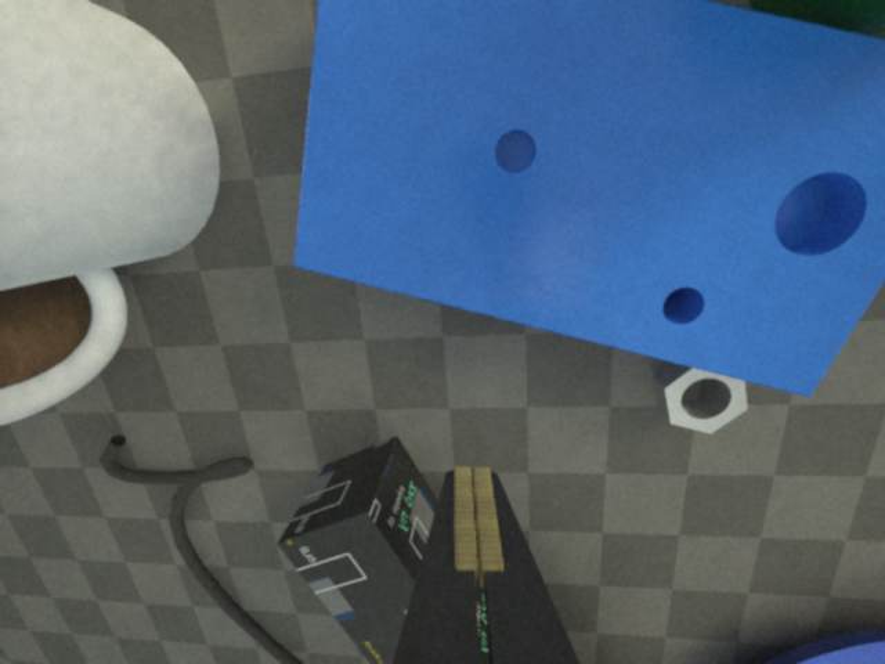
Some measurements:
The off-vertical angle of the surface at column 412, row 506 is 0°.
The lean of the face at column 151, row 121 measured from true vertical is 0°.
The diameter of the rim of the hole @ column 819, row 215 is 0.020 m.
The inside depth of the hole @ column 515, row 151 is 0.006 m.
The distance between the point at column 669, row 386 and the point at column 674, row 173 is 0.077 m.
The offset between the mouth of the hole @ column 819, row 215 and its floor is 0.013 m.
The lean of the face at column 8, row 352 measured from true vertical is 0°.
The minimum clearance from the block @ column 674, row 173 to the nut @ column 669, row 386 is 0.004 m.
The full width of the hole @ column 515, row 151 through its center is 0.010 m.
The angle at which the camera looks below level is 69°.
